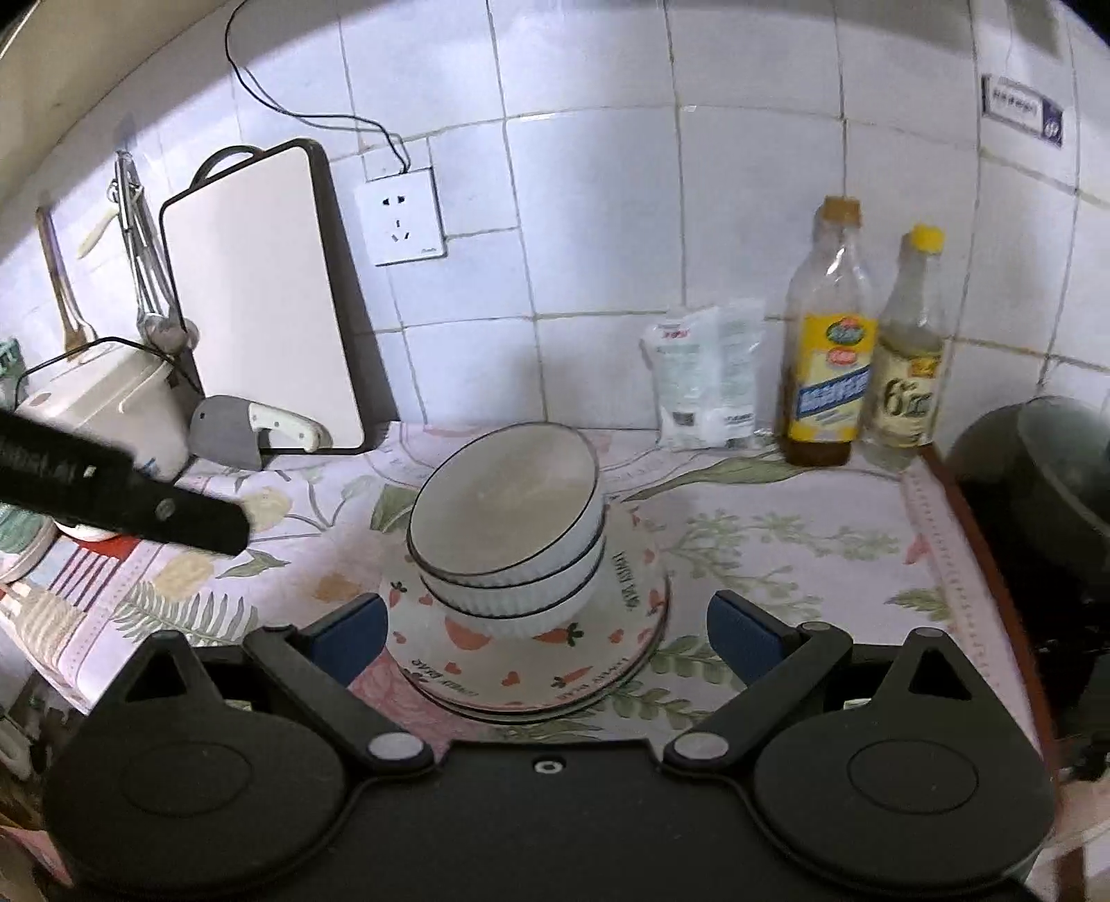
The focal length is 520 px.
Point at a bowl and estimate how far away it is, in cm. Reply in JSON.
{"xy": [514, 505], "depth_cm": 29.8}
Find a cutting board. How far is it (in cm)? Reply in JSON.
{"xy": [244, 245], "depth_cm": 46.6}
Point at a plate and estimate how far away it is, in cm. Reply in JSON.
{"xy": [479, 674], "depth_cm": 31.4}
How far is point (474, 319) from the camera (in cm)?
51.9
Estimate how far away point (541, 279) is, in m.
0.478
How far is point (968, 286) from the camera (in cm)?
36.3
